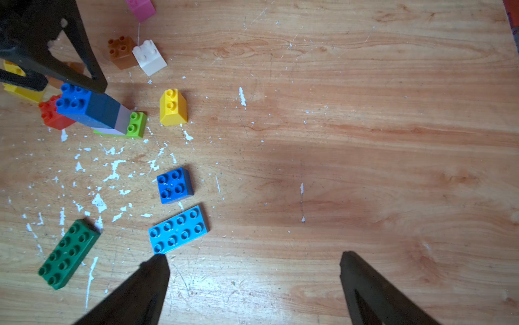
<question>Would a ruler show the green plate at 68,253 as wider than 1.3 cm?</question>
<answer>Yes</answer>
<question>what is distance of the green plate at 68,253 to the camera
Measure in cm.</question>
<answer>20.7 cm</answer>
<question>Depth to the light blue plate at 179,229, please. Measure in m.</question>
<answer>0.211 m</answer>
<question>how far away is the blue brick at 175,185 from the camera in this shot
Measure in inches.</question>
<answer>8.4 in</answer>
